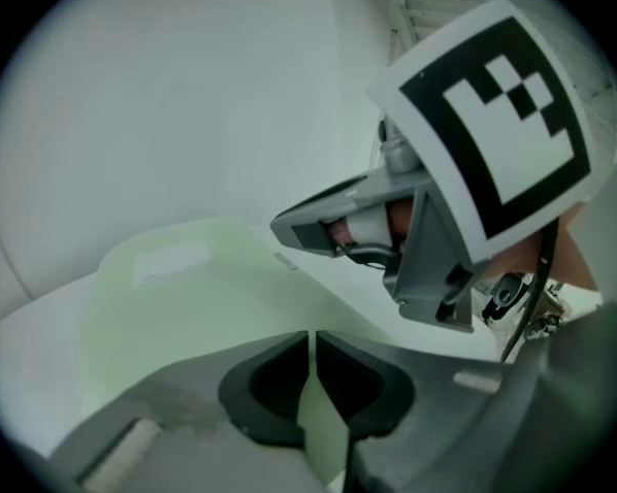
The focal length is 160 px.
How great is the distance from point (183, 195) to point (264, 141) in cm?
31.3

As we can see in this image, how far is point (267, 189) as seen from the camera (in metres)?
0.567

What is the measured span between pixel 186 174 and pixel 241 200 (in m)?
0.198

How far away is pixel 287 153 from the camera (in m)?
0.559

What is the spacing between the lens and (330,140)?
713 millimetres

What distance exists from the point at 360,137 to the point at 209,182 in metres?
0.999

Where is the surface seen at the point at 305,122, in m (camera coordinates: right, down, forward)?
(-0.011, -0.516, 0.549)

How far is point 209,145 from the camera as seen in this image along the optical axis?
1.138 feet

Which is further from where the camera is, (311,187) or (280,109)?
(311,187)

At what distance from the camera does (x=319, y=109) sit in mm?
561

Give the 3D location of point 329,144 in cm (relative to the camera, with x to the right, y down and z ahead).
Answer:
(10.9, -52.6, 72.2)

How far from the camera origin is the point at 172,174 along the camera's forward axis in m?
0.307

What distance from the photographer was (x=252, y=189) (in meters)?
0.516

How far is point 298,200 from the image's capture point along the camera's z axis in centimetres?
73.0

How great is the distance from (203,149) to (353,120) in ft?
2.795

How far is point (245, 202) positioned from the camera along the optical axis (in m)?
0.516

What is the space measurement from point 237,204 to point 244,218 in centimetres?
5.7

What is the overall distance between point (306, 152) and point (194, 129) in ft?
1.499

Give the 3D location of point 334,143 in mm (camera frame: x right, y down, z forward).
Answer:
(140, -553, 748)
